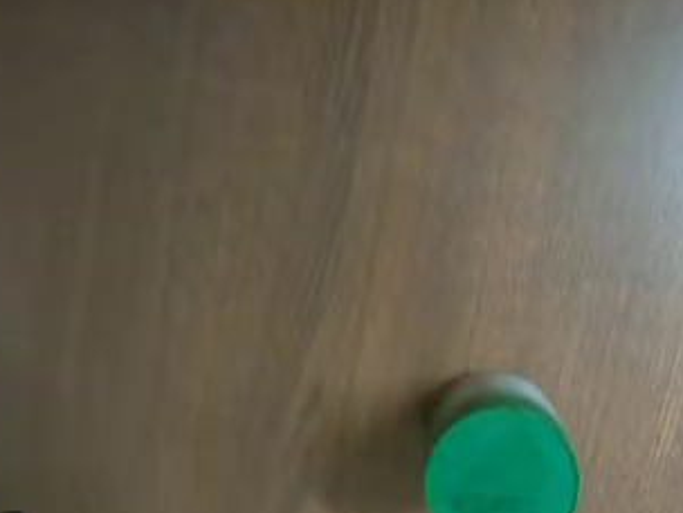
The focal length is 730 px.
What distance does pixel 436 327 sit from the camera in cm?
38.3

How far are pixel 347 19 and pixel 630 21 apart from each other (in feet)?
0.478

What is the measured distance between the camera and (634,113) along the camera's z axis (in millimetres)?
363

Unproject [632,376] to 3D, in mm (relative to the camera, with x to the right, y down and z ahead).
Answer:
(153, 63, 367)

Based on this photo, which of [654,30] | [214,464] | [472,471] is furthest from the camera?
[214,464]

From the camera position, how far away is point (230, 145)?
39.7cm

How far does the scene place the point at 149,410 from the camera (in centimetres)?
41.0

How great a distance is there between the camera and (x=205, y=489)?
40.7 cm

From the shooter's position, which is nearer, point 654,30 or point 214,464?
point 654,30

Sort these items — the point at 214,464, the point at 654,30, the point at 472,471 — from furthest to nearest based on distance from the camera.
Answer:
the point at 214,464 → the point at 654,30 → the point at 472,471

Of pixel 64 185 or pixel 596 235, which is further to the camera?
pixel 64 185

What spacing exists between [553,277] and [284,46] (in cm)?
18.6

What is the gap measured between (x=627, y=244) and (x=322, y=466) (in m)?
0.202

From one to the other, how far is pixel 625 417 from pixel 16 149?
35.6 centimetres

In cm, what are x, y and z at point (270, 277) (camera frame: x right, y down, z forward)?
(-3.6, 1.2, 39.6)

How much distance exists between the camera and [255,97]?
15.52 inches

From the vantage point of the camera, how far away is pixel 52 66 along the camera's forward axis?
0.411 meters

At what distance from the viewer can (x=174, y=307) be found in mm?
405

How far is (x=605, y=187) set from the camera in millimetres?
366

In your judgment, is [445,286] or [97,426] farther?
[97,426]

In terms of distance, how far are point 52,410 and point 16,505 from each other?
5.9cm

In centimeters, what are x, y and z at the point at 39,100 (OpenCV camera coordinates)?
(-16.0, -8.3, 41.3)

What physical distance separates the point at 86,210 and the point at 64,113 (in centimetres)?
5.3
